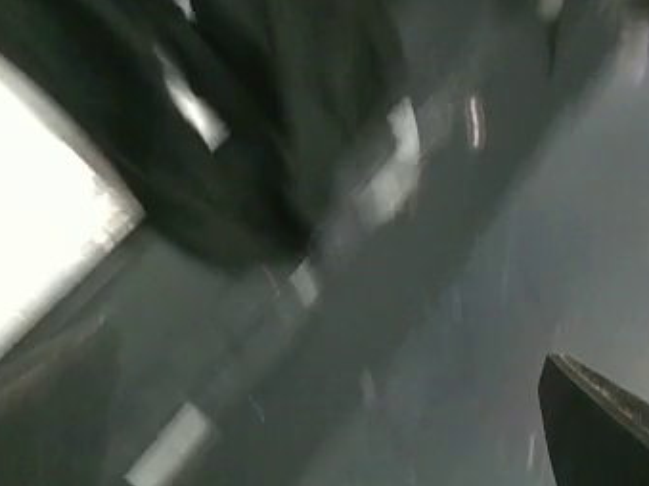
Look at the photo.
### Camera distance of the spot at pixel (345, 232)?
0.320 m.

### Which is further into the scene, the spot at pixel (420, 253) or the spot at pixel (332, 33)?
The spot at pixel (420, 253).

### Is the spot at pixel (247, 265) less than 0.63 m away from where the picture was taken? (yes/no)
Yes.

